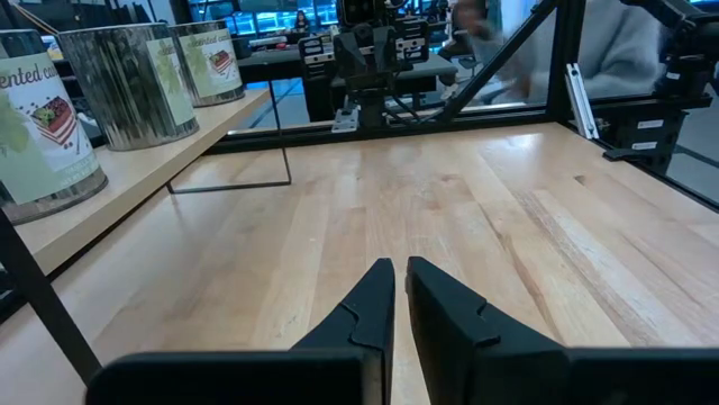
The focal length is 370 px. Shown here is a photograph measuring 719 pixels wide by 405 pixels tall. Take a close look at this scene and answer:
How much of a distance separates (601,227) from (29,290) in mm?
446

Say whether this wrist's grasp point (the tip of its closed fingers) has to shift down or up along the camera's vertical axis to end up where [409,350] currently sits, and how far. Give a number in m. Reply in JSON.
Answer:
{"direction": "down", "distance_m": 0.086}

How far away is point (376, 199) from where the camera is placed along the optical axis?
1.611ft

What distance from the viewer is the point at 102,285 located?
0.382m

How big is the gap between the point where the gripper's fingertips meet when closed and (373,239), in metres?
0.294

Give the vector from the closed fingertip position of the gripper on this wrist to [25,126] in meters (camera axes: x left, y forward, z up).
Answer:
(0.179, 0.071, 0.059)

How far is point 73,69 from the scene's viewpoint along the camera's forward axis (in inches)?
10.66

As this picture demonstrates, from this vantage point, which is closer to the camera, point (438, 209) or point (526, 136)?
point (438, 209)

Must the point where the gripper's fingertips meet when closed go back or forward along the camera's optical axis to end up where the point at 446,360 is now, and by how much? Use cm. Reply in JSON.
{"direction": "back", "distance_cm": 3.8}

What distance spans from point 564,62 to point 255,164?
602mm

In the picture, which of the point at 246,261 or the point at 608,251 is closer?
the point at 608,251

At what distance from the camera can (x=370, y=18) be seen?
0.515 m

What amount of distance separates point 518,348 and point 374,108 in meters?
0.701

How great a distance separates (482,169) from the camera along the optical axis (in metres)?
0.547

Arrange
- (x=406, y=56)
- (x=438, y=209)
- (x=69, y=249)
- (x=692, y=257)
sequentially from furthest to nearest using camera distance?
1. (x=406, y=56)
2. (x=438, y=209)
3. (x=692, y=257)
4. (x=69, y=249)

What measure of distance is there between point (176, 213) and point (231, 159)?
220 mm

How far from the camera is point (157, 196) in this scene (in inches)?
23.17

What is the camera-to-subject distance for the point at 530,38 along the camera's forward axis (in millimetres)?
703

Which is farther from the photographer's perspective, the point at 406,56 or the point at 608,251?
the point at 406,56

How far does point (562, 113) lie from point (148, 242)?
29.11 inches

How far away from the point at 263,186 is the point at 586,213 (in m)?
0.446

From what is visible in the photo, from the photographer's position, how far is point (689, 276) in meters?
0.295

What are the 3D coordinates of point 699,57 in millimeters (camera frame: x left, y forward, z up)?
(-570, 611, 251)

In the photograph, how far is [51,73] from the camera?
0.195m

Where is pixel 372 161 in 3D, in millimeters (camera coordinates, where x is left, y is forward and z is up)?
(-17, 625, 77)

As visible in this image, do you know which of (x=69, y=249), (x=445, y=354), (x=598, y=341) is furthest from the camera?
(x=598, y=341)

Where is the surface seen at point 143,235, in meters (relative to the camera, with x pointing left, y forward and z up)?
(0.288, 0.474, -0.039)
